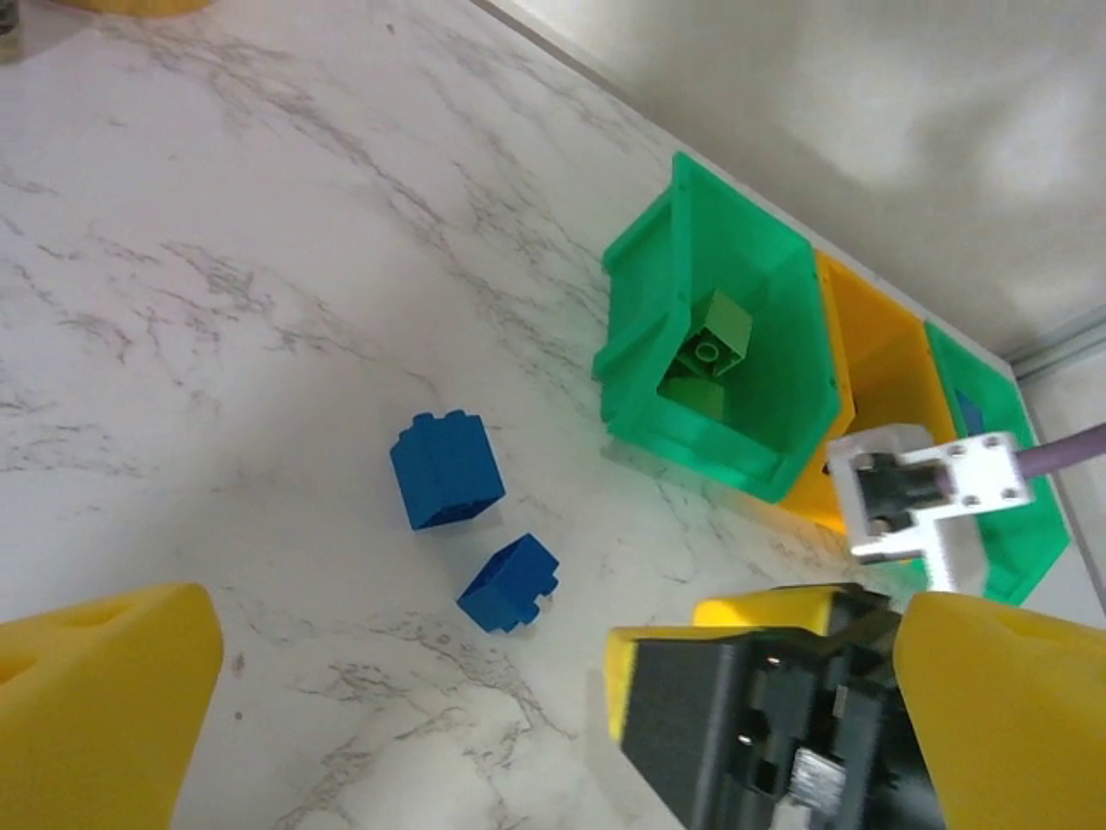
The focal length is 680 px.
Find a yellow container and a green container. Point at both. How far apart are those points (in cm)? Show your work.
Yellow container: at (885, 358), depth ≈ 50.8 cm
Green container: at (712, 277), depth ≈ 46.7 cm
Offset in the image plane ≈ 15.0 cm
Depth offset = 50.8 − 46.7 = 4.1 cm
Distance = √(offset in the image plane² + depth offset²) = √(15.0² + 4.1²) = 15.6 cm
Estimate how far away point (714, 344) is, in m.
0.390
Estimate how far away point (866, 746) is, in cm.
16.9
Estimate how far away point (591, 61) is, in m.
0.564
